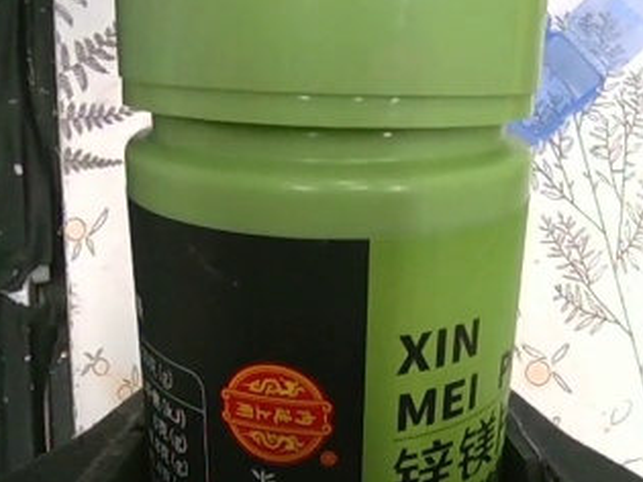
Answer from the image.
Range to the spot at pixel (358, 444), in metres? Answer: Approx. 0.086 metres
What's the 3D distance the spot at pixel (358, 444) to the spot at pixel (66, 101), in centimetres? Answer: Approx. 25.7 centimetres
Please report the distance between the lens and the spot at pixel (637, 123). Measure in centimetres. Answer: Approx. 31.7 centimetres
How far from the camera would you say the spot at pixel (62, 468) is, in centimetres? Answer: Approx. 9.5 centimetres
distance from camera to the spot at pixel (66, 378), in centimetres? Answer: Approx. 28.5 centimetres
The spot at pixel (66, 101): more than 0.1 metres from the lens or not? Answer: Yes
